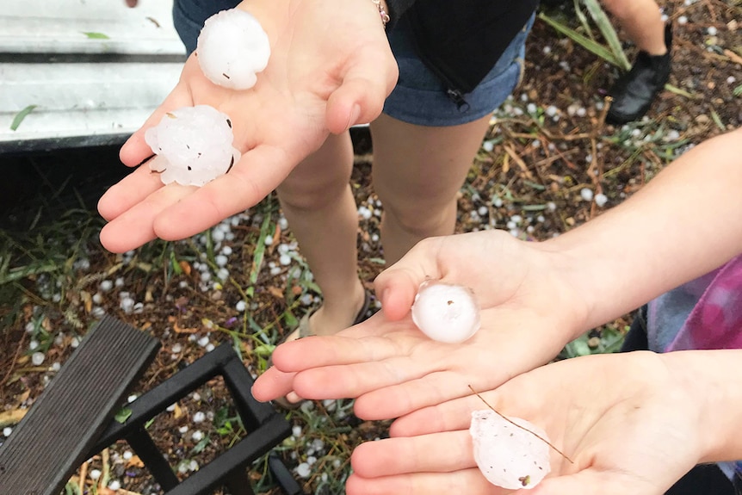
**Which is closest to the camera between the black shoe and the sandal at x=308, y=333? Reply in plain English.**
It looks like the sandal is nearer.

